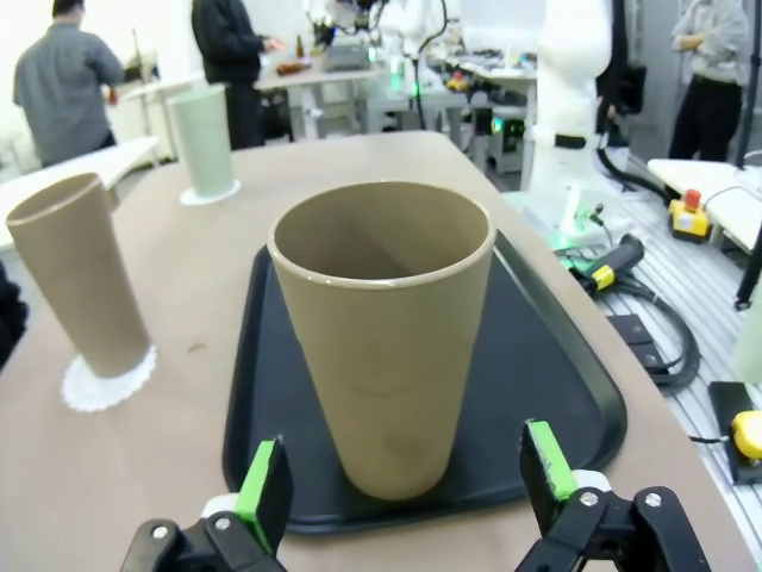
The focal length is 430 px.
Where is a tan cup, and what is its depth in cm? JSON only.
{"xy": [382, 262], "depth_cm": 20.5}
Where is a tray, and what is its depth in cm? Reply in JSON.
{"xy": [536, 370], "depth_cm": 29.8}
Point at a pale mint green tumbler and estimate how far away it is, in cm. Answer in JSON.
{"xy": [197, 110], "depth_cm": 50.8}
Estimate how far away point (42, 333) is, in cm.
35.7
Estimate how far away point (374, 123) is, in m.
2.144
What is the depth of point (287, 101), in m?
2.571
